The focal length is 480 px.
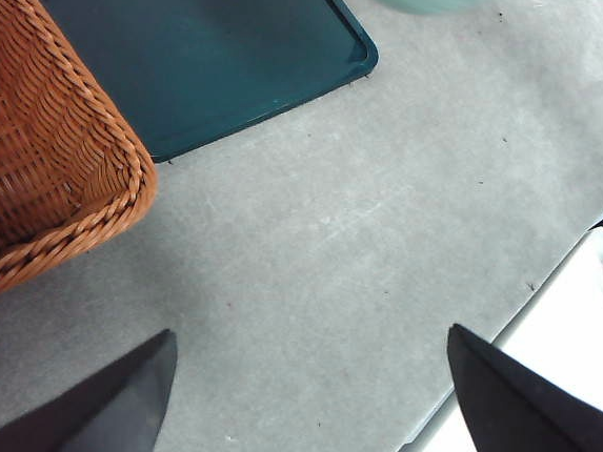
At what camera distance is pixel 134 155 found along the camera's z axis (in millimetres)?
267

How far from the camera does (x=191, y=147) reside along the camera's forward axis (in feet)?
1.153

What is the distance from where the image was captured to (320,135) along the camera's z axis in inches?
16.04

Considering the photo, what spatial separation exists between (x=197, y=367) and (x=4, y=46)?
227mm

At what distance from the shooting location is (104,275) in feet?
0.979

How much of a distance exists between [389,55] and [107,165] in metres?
0.319

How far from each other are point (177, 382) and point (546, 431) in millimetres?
250

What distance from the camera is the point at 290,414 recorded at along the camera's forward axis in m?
0.309

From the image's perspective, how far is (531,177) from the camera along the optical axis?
19.44 inches

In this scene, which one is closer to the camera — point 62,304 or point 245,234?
point 62,304

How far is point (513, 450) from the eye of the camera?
0.089 meters

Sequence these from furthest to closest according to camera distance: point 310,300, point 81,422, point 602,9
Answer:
1. point 602,9
2. point 310,300
3. point 81,422

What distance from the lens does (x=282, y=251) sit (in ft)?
1.152

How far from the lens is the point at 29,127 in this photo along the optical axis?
301mm

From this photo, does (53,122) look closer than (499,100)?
Yes

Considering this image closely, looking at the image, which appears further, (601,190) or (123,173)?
(601,190)

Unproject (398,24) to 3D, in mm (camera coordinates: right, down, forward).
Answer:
(103, -214, 506)

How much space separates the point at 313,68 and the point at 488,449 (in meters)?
0.380

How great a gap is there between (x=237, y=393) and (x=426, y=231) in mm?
210

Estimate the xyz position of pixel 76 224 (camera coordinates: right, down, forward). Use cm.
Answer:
(-11.3, -0.1, 24.4)

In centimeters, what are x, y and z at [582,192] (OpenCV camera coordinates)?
(30.7, -3.6, 51.6)

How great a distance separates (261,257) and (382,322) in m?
0.104

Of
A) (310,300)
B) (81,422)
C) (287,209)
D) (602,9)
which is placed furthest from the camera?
(602,9)
